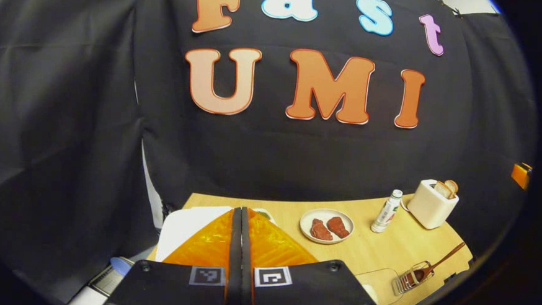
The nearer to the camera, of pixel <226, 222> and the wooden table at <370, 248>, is pixel <226, 222>.
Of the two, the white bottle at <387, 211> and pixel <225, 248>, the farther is the white bottle at <387, 211>.
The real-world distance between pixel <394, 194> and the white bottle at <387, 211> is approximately 7.1 centimetres.
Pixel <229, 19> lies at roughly 61.8 centimetres from the camera.
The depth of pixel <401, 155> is 77.9 centimetres.
